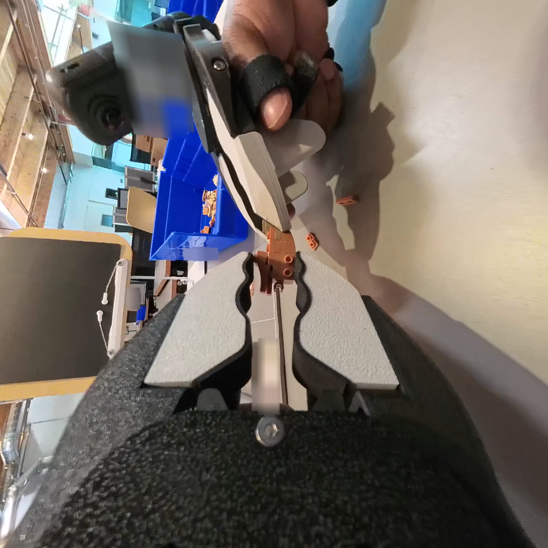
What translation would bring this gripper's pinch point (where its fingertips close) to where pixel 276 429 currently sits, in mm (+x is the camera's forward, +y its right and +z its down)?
(-92, 1, 45)

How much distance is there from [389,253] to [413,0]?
0.541 feet

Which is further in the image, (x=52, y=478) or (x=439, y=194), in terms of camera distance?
(x=439, y=194)

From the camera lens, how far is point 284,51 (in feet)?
0.497

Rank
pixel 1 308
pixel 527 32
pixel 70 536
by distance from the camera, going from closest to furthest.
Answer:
pixel 70 536 → pixel 527 32 → pixel 1 308

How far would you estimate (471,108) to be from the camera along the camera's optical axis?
119 mm

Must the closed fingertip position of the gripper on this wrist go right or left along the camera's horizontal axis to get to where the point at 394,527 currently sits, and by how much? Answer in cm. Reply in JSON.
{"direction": "right", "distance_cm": 2.0}

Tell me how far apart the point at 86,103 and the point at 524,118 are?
236mm

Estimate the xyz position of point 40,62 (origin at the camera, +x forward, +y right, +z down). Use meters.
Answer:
(4.492, -4.559, -4.140)

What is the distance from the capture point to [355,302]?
90 mm

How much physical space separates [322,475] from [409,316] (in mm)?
118

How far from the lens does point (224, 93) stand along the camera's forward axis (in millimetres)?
120

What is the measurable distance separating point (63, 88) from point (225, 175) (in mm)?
103

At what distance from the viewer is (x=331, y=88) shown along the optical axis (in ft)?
0.561

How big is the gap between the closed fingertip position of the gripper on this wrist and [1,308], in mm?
623

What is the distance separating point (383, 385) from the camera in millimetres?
62

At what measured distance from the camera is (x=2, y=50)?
3726 mm

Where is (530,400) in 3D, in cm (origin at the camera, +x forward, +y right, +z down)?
(9.3, 10.4, 5.1)

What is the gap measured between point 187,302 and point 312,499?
0.070 m

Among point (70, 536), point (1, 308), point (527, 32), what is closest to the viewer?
point (70, 536)

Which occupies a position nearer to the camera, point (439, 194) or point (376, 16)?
point (439, 194)

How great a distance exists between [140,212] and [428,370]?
2164 millimetres

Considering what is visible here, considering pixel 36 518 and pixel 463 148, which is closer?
pixel 36 518

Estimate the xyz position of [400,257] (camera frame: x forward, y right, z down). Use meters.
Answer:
(0.143, 0.079, -0.010)

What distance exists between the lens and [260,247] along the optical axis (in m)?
0.299

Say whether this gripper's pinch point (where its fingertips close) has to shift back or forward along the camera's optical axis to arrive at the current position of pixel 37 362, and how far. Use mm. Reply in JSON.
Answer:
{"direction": "forward", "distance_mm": 306}

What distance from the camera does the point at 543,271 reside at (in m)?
0.093
